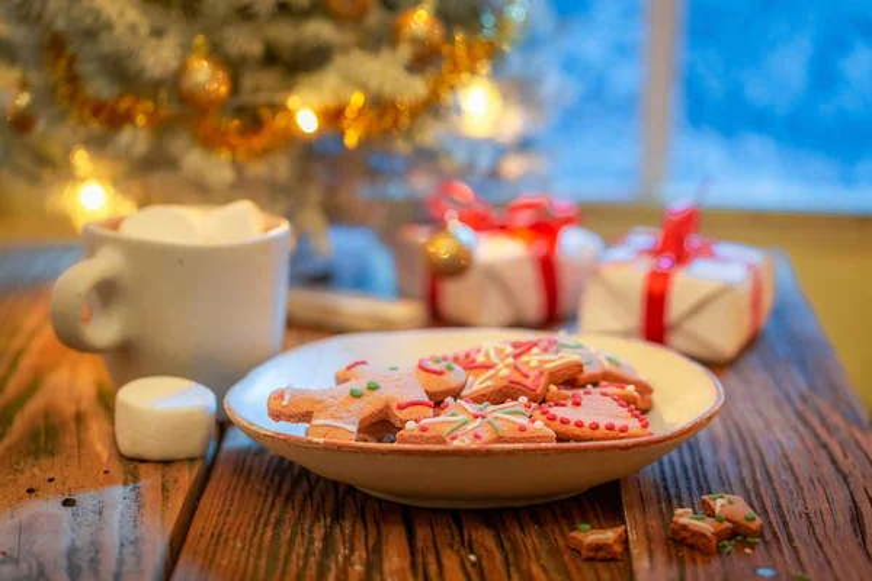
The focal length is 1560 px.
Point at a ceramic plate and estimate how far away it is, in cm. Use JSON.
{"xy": [468, 464], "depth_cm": 67.5}
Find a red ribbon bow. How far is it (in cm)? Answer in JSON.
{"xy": [513, 222], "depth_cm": 103.3}
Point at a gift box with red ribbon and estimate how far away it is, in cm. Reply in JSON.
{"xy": [502, 260], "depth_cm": 97.9}
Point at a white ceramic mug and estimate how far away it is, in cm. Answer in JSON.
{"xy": [176, 305], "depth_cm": 79.6}
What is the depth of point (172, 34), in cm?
91.2
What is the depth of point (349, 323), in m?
0.999
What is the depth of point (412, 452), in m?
0.674
